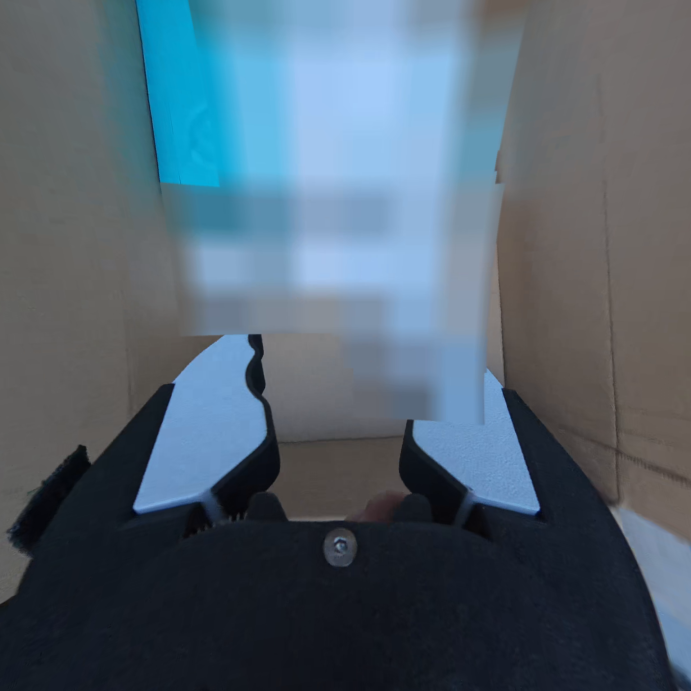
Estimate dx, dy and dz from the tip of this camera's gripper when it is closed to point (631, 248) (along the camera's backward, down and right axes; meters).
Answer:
(-0.054, -0.056, 0.196)

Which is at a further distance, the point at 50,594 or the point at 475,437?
the point at 475,437

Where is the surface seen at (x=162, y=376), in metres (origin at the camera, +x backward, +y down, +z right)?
(-0.260, 0.028, -0.164)

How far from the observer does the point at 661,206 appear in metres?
0.174

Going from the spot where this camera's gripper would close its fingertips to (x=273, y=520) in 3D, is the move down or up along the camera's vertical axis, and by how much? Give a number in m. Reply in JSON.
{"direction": "down", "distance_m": 0.043}

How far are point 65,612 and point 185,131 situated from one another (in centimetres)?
34.7

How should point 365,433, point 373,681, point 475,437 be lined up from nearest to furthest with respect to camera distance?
point 373,681, point 475,437, point 365,433

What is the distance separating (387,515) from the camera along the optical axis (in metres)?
0.100

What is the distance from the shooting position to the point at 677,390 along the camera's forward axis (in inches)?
7.32

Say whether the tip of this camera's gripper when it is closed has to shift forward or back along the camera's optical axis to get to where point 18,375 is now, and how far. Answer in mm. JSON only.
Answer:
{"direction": "forward", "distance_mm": 32}

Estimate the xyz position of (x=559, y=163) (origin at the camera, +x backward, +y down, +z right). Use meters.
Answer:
(-0.246, -0.154, 0.182)

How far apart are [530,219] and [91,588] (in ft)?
1.251

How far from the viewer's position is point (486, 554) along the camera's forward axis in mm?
48

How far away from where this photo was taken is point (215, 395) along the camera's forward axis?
0.083 m

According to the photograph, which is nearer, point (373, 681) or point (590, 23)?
point (373, 681)

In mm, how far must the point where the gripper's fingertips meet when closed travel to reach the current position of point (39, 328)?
201

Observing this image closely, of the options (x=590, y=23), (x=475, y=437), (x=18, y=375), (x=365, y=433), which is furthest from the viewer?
(x=365, y=433)

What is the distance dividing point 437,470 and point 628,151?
25.1 centimetres

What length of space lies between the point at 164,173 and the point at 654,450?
46.3cm

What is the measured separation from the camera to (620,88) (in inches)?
7.25

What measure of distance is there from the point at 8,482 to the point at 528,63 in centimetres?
50.2

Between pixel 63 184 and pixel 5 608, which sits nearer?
pixel 5 608

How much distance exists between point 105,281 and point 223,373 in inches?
8.06

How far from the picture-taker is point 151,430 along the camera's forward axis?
7.2cm

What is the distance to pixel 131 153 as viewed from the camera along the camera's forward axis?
0.249m

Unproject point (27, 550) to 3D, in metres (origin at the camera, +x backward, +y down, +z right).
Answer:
(-0.064, 0.045, -0.070)

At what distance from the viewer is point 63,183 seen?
0.206 meters
